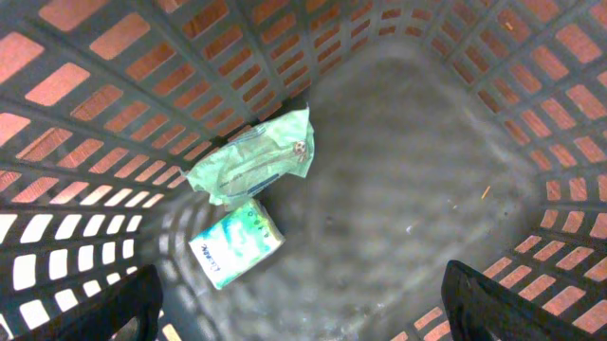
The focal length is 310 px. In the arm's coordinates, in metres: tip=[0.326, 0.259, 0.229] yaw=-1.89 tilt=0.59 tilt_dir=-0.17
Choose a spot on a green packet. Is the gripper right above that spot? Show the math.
Green packet: pixel (230, 246)
Spot straight below the gripper: (323, 231)
Gap right in the image ≈ -0.082 m
Gap up in the image ≈ -0.012 m
Image right, in the arm's axes = (cos(yaw), sin(yaw)) = (cos(-1.89), sin(-1.89)) = (-0.314, -0.949)
Image up, in the arm's axes = (-sin(yaw), cos(yaw)) = (0.949, -0.314)
Move = gap right · image right + gap up · image up = -0.082 · (-0.314, -0.949) + (-0.012) · (0.949, -0.314) = (0.014, 0.082) m
New position = tip + move = (0.326, 0.259) + (0.014, 0.082) = (0.340, 0.341) m
Length of the move = √(0.014² + 0.082²) = 0.083 m
Lined up (within 0.02 m)? 0.083 ≥ 0.02, so no
